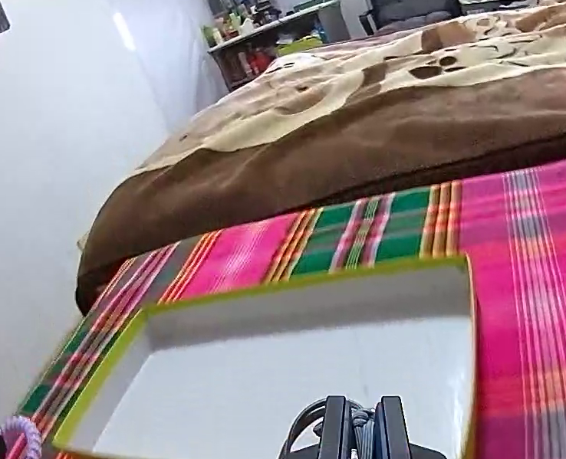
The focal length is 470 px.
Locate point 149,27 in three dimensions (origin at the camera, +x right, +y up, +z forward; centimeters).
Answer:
(-73.7, 108.0, 229.6)

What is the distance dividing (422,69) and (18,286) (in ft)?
4.715

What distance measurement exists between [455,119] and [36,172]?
1504mm

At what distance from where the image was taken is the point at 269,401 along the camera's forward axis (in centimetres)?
28.5

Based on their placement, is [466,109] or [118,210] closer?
[466,109]

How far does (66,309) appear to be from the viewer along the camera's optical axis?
1631mm

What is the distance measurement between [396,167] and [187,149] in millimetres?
534

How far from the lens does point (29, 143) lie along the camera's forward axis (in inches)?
63.11

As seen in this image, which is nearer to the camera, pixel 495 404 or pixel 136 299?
pixel 495 404

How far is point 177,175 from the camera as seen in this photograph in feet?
3.188

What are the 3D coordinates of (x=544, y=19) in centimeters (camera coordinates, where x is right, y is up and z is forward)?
(70.9, 63.4, 111.0)

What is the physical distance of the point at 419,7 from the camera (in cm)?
239.3

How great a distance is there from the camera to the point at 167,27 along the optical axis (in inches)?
95.85

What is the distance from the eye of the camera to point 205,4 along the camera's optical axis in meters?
2.787

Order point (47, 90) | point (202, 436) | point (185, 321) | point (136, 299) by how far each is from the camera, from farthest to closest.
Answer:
1. point (47, 90)
2. point (136, 299)
3. point (185, 321)
4. point (202, 436)

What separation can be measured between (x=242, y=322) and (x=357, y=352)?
0.108 meters

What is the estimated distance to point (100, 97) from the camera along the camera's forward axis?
6.410 ft

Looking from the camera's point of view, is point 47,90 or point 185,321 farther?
point 47,90

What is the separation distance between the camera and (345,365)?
283mm

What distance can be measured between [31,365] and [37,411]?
1264 mm

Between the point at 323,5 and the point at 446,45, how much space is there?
61.01 inches

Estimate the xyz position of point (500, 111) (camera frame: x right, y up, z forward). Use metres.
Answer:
(0.350, 0.206, 0.709)

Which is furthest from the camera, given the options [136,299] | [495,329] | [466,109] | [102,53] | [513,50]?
[102,53]
